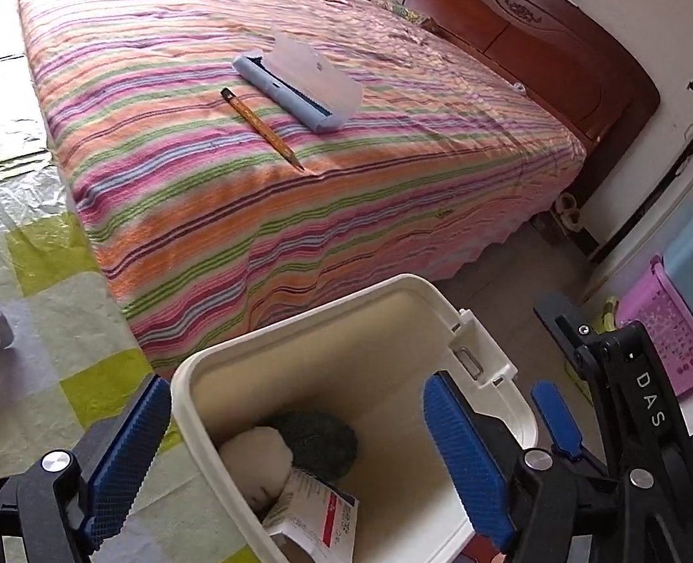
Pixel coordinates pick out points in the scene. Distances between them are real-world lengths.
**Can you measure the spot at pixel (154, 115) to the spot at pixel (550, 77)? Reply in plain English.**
Between the spot at pixel (154, 115) and the spot at pixel (550, 77), the distance is 201.0 cm.

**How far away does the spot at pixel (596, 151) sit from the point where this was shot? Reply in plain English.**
Seen from the camera, the spot at pixel (596, 151) lies at a depth of 165.0 cm.

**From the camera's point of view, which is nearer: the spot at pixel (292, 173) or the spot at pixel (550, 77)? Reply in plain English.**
Of the spot at pixel (292, 173) and the spot at pixel (550, 77), the camera is closer to the spot at pixel (292, 173).

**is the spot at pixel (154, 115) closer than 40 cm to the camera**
Yes

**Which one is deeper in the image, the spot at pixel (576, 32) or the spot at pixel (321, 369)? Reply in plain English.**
Of the spot at pixel (321, 369) and the spot at pixel (576, 32), the one farther from the camera is the spot at pixel (576, 32).

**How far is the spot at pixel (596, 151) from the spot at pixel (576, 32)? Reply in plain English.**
The estimated distance from the spot at pixel (576, 32) to the spot at pixel (596, 151) is 63.3 cm.

